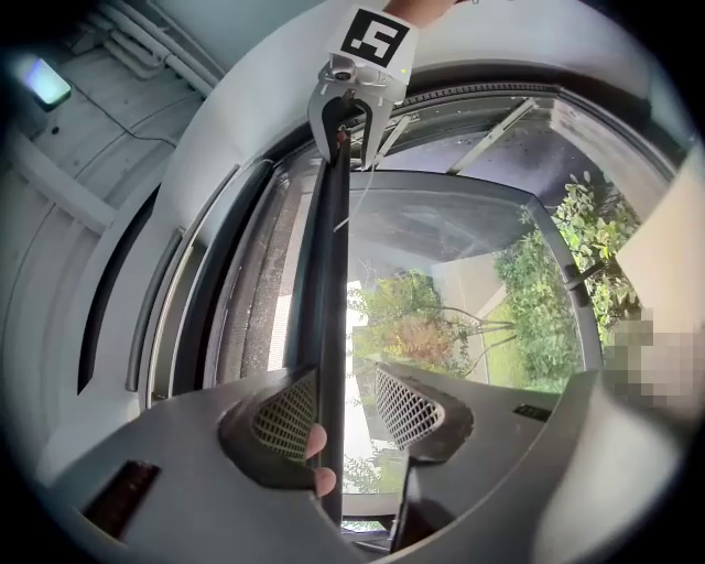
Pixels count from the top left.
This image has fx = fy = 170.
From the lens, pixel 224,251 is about 23 centimetres away.
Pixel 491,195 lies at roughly 38 centimetres from the camera.
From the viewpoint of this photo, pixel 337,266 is 13 centimetres away.
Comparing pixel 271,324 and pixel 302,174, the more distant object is pixel 302,174.
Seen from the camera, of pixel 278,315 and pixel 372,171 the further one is pixel 372,171.
